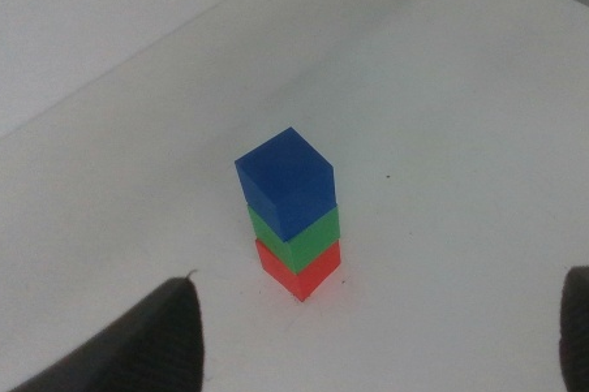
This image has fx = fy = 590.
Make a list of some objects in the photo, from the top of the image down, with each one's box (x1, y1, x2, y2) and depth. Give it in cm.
- blue cube: [236, 128, 336, 241], 41.6 cm
- green cube: [248, 206, 340, 275], 45.4 cm

